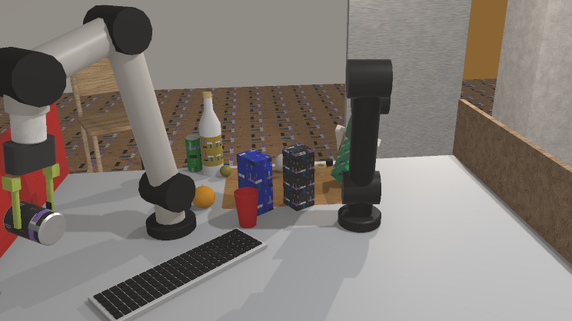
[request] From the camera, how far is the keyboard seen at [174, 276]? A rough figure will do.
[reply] 4 ft
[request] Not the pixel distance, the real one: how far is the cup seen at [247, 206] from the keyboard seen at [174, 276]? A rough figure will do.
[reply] 1 ft
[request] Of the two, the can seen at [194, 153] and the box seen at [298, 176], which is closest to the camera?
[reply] The box
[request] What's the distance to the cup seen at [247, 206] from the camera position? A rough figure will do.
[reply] 5 ft
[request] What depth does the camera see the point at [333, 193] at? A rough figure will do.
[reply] 5 ft
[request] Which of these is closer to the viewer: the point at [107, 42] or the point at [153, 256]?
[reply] The point at [107, 42]
